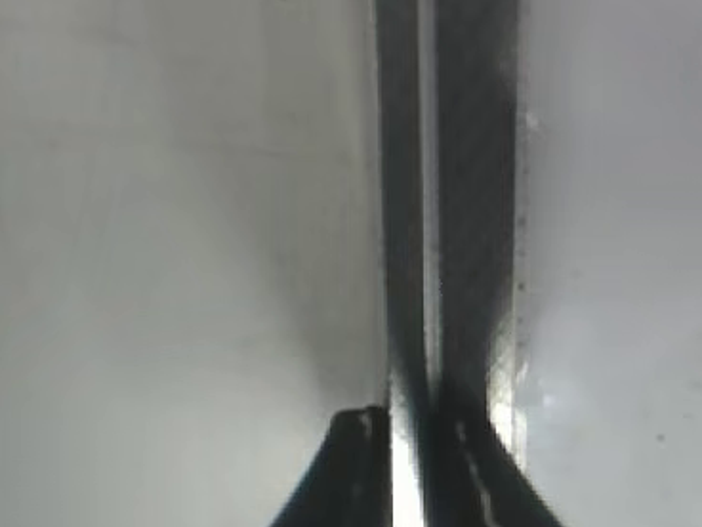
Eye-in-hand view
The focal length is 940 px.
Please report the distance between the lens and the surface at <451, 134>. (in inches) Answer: I'd say 4.2 inches.
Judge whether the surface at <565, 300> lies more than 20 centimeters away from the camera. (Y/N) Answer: N.
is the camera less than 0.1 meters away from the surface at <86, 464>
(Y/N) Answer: N.
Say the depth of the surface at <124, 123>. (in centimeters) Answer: 11.1 centimeters or so.
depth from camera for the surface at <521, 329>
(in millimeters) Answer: About 115 millimeters.
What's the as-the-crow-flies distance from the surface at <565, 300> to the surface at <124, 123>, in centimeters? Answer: ~5.7 centimeters
